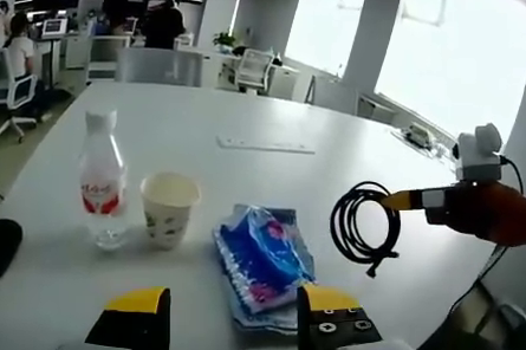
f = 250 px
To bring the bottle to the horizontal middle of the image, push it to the right.
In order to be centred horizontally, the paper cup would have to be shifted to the right.
